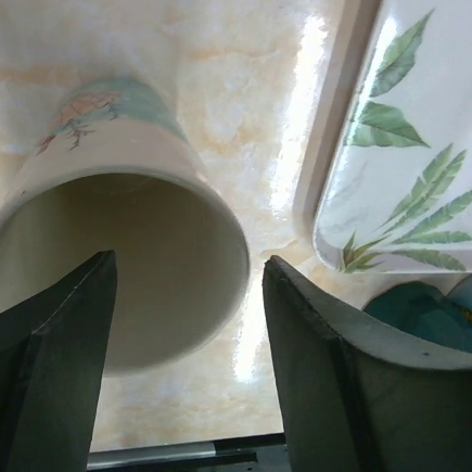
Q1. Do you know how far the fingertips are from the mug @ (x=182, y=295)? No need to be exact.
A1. 0.04 m

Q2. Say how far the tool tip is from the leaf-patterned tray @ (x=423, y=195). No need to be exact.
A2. 0.24 m

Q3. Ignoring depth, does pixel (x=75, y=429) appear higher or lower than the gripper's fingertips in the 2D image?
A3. lower

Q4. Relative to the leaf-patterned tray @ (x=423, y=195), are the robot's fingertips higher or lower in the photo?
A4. lower

